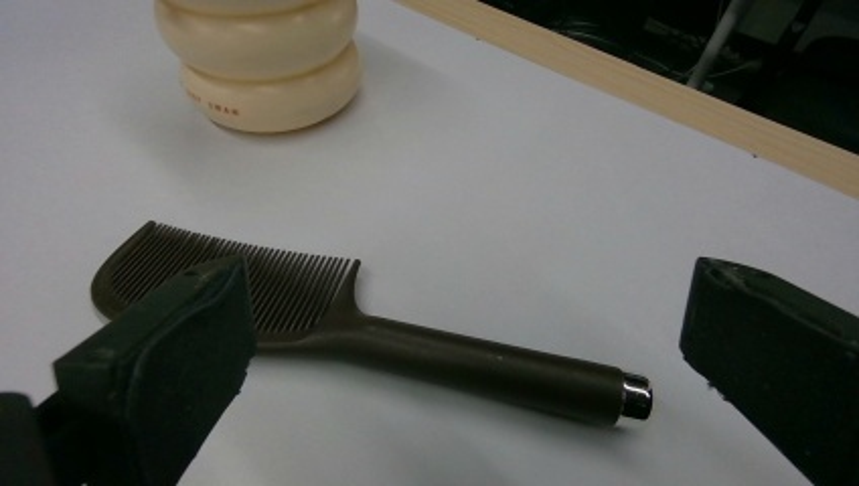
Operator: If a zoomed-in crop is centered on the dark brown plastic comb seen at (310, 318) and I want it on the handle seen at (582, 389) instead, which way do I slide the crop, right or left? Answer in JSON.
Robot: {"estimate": "right"}
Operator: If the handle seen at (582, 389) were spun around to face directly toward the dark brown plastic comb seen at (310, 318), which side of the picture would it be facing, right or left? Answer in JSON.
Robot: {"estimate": "left"}
